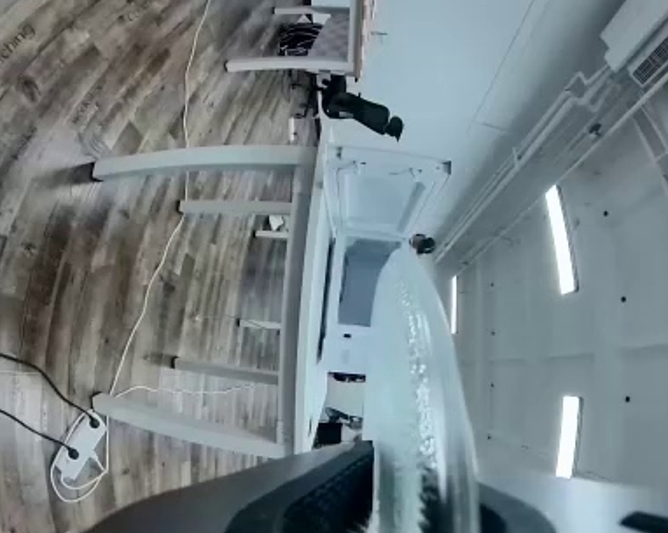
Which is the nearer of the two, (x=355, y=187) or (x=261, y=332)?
(x=355, y=187)

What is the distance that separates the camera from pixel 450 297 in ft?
16.482

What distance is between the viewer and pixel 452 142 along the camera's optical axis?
3546mm

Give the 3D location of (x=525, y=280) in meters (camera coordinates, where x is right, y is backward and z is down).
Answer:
(3.106, -3.620, 0.142)

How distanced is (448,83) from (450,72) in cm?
14.1

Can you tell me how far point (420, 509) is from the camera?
2.21 inches

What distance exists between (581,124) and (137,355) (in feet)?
14.440

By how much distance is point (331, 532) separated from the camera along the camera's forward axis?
6.3 centimetres

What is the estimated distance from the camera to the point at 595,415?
1688 millimetres

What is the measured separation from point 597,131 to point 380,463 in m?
3.431

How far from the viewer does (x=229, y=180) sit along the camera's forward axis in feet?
5.287

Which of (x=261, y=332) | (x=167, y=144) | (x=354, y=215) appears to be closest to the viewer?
(x=354, y=215)

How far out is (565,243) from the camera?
2.034 m

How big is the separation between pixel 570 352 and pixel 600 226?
1634mm

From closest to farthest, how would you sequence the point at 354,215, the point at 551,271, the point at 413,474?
the point at 413,474
the point at 354,215
the point at 551,271

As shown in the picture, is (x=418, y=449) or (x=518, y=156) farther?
(x=518, y=156)

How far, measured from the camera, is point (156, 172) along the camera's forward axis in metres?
0.684

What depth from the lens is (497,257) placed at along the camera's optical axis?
182.12 inches

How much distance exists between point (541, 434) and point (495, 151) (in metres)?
4.201

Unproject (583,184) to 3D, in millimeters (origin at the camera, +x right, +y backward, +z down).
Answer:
(3203, -2556, -1249)

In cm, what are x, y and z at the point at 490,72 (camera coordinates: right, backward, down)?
(169.9, -247.4, -237.4)

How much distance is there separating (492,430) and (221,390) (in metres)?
4.447

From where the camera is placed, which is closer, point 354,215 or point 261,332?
point 354,215
